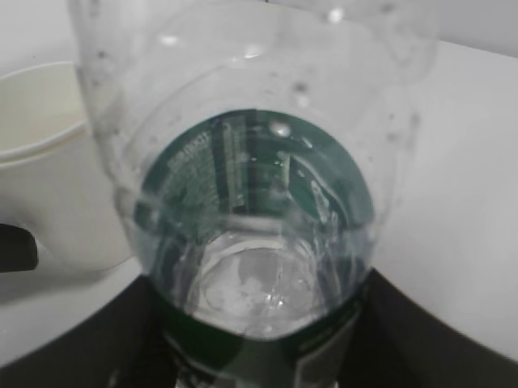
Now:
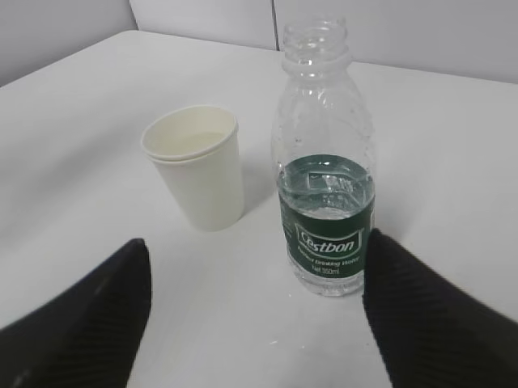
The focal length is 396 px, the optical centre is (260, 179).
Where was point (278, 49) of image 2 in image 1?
[267, 2]
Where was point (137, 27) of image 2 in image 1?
out of view
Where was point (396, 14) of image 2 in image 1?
out of view
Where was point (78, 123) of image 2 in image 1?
out of view
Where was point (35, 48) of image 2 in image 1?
out of view
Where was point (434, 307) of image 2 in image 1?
on the gripper
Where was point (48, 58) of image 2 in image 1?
out of view
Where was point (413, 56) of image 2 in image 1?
[443, 22]
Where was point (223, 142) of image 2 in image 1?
[77, 134]
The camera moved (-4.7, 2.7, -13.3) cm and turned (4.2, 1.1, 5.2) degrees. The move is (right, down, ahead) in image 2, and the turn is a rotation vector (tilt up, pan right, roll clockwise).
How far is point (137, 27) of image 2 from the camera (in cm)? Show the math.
In image 1: out of view, so can't triangulate
Depth by eye ≈ 89.7 cm
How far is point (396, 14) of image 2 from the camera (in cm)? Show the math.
In image 1: out of view, so can't triangulate
Depth by eye ≈ 49.8 cm
